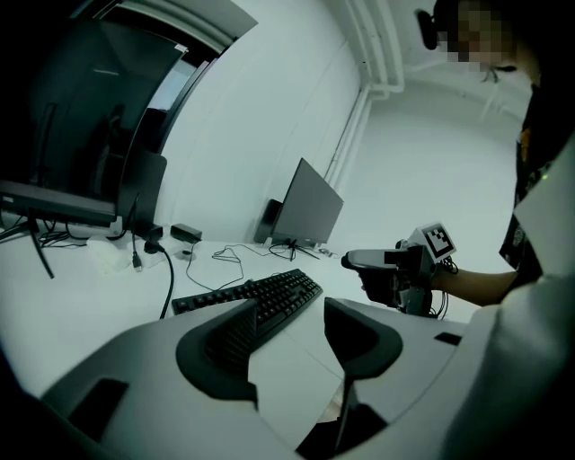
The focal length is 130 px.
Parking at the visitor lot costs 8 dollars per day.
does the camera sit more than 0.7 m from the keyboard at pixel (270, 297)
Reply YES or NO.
NO
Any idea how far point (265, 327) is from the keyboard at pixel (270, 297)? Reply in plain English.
Measured in 3D, the distance from point (265, 327) to the keyboard at pixel (270, 297) is 0.091 m.
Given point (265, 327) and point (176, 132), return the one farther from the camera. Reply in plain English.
Given point (265, 327) and point (176, 132), the farther one from the lens is point (176, 132).
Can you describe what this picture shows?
A gripper's two jaws reach over a white desk with a keyboard, screens and loose cables, while a person on the right holds another device.
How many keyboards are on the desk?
There is one keyboard.
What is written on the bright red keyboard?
The keyboard is black, not bright red, and no writing can be made out on it.
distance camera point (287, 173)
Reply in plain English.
Point (287, 173) sits 0.814 m from the camera.
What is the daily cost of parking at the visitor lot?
It costs 8 dollars per day.
